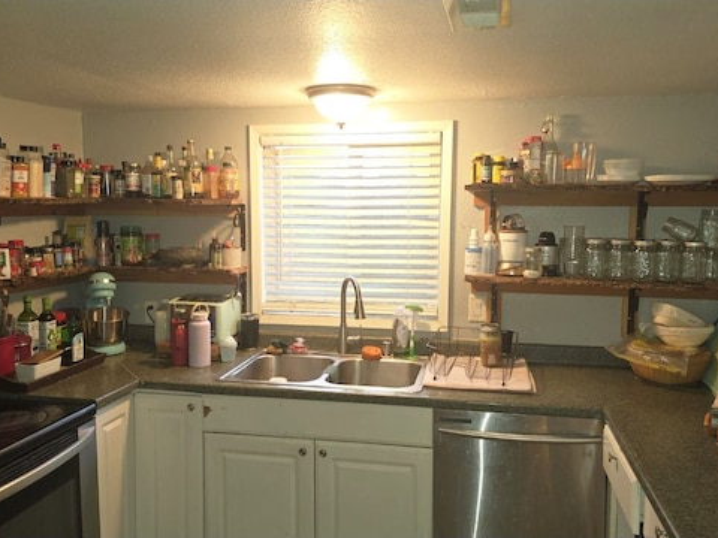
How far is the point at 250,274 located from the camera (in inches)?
118

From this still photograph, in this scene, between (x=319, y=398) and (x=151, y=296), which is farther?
(x=151, y=296)

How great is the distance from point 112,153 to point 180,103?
0.53 m

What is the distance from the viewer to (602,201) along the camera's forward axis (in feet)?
8.50

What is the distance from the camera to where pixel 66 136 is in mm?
3041

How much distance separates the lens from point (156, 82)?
93.4 inches

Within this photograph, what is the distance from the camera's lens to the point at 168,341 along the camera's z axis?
9.01 feet

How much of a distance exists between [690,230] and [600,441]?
97 cm

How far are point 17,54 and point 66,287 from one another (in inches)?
56.6

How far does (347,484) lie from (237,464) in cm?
44

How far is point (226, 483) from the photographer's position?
7.81 ft

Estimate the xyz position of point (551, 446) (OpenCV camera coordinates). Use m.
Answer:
(0.67, 0.62, 2.13)

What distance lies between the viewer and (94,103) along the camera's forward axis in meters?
2.87

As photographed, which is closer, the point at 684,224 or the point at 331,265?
the point at 684,224

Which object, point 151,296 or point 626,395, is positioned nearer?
point 626,395

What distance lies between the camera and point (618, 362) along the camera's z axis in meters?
2.65

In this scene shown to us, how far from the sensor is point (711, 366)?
2.33 metres

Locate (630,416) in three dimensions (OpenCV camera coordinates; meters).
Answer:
(0.89, 0.48, 1.99)

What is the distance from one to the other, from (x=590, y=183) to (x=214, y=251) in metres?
1.69

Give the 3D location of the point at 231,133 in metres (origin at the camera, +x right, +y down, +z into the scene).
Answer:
(-0.61, -0.65, 2.96)

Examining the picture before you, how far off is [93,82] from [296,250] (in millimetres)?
1119
